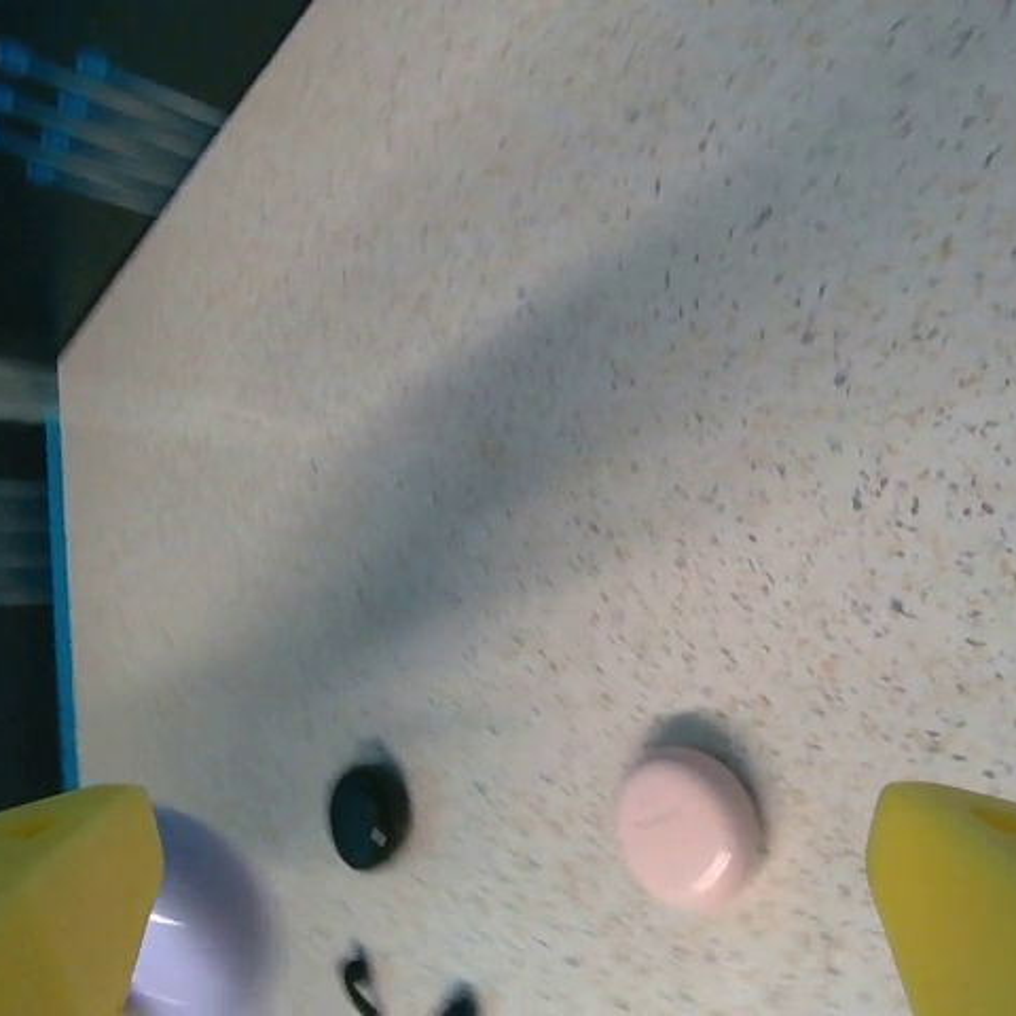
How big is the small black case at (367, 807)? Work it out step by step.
Actual size ≈ 4.5 cm
Endpoints: (359, 764), (379, 863)
Size in pixels = √((379 - 359)² + (863 - 764)²) = 101 px
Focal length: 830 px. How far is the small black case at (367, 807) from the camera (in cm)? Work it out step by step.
Distance = focal length × actual size / size in pixels = 830 × 4.5 / 101 = 37.0 cm
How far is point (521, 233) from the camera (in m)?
0.34
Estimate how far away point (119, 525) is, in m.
0.67
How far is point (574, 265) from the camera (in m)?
0.32
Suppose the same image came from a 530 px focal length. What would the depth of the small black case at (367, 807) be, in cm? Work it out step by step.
Distance = focal length × actual size / size in pixels = 530 × 4.5 / 101 = 23.6 cm
